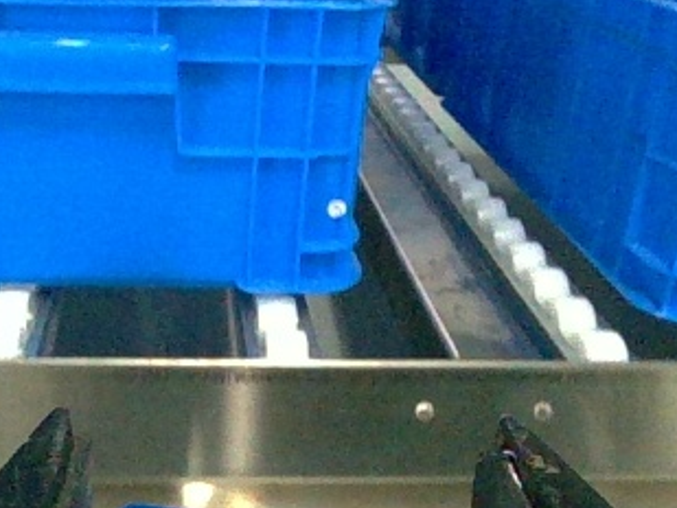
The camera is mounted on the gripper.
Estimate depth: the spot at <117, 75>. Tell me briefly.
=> The range from the camera to the spot at <117, 75> is 401 millimeters.
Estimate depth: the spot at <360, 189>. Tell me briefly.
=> The range from the camera to the spot at <360, 189> is 614 millimeters.
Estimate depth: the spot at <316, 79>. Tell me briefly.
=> The range from the camera to the spot at <316, 79> is 433 millimeters.
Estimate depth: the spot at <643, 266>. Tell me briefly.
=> The range from the camera to the spot at <643, 266> is 517 millimeters.
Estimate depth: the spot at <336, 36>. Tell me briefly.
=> The range from the camera to the spot at <336, 36> is 428 millimeters.
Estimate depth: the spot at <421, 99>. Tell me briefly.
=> The range from the camera to the spot at <421, 99> is 1029 millimeters.
